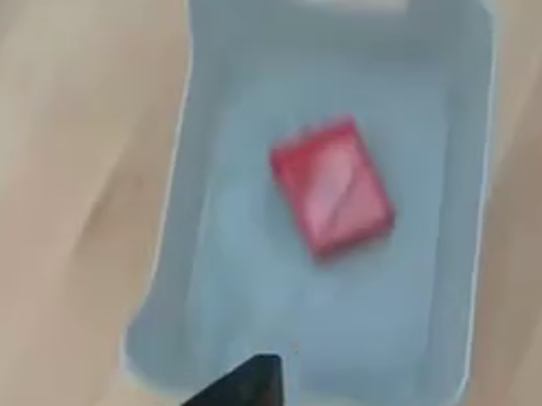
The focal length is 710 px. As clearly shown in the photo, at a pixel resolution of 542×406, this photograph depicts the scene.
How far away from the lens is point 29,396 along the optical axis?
365 millimetres

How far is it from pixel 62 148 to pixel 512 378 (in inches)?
10.41

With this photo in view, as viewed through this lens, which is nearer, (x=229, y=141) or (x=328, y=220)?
(x=328, y=220)

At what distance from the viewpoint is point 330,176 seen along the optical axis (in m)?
0.351

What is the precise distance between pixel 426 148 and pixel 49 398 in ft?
0.756

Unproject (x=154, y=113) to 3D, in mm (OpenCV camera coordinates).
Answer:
(-60, -47, 398)

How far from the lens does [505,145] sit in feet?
1.238

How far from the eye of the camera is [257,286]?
0.367 m

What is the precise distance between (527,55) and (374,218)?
138mm

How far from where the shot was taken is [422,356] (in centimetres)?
34.9

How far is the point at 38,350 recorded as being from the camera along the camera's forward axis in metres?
0.371

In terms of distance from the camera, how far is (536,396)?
0.342 metres

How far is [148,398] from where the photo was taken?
0.359m

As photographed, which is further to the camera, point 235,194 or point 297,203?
point 235,194

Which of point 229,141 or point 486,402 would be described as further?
point 229,141

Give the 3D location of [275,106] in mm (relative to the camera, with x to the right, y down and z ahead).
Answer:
(4, -51, 390)

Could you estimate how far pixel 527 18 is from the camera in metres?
0.394

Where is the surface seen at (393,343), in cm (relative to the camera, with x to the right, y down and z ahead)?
(6.3, 7.1, 35.3)

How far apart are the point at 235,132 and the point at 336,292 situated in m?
0.101

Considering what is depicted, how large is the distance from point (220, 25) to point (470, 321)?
187mm

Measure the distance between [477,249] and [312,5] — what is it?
14.6cm
